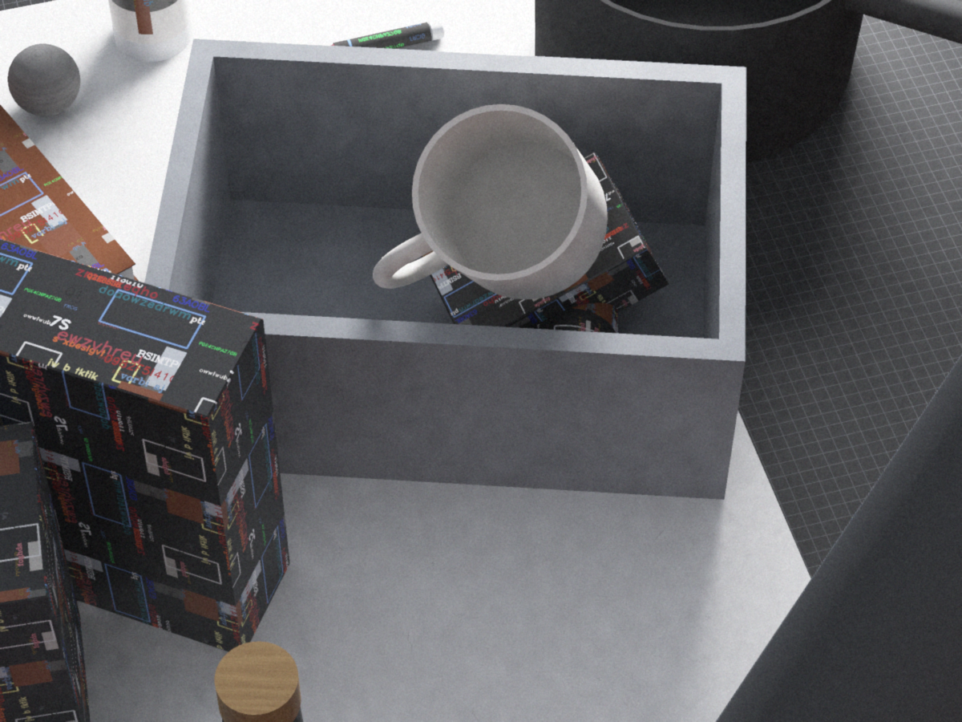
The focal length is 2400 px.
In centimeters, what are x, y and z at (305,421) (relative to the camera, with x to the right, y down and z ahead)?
(-9.1, 3.1, 123.7)

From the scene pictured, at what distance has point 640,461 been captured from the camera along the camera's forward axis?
1245 mm

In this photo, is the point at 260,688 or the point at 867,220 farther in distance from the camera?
the point at 867,220

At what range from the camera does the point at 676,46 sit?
1331 millimetres

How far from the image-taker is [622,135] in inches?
52.09

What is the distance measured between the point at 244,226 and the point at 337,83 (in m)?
0.118

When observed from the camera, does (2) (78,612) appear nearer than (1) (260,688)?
No

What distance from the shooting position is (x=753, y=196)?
1.399 metres

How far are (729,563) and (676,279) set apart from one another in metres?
0.188

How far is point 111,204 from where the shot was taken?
139.0 centimetres

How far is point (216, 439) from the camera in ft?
3.492

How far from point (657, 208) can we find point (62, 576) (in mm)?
425

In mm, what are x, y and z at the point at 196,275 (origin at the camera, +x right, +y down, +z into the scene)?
(-152, -46, 1283)

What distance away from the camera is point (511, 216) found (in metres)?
1.258

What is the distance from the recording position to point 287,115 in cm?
132.9

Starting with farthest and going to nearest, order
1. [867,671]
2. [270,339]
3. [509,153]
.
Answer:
[509,153]
[270,339]
[867,671]

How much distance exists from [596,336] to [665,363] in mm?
36
